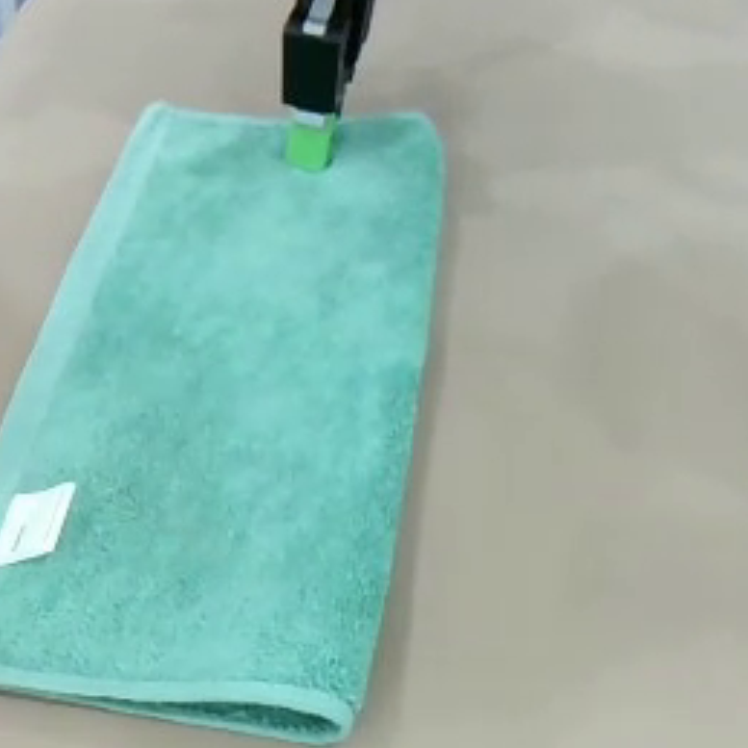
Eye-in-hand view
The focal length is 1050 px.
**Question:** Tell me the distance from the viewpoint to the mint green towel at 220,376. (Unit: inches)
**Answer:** Its depth is about 17.1 in.

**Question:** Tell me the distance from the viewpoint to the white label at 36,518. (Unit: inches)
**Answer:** Its depth is about 15.6 in.

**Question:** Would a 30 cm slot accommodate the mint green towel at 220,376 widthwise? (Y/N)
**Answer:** Y

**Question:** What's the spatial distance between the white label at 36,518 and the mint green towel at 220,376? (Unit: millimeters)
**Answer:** Approximately 99 mm.

